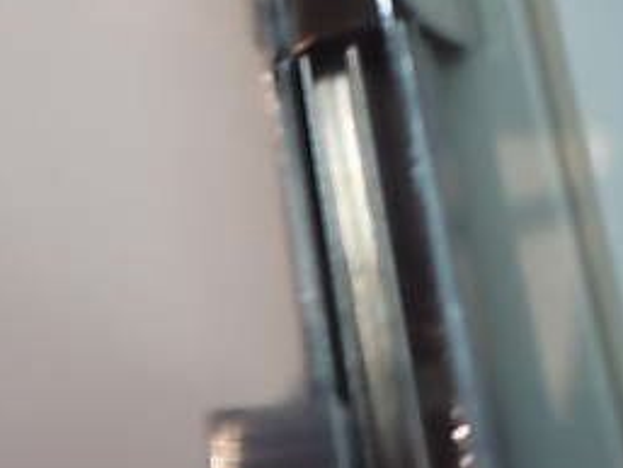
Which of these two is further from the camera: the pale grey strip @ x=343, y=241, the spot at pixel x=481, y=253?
The spot at pixel x=481, y=253.
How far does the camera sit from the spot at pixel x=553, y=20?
13.1 cm.
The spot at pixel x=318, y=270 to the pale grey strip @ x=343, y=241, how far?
0.4 cm.
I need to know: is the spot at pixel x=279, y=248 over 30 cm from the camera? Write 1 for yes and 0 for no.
0
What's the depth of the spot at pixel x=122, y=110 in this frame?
15.8 cm.
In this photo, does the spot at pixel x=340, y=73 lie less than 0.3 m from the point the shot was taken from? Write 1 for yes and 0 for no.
1
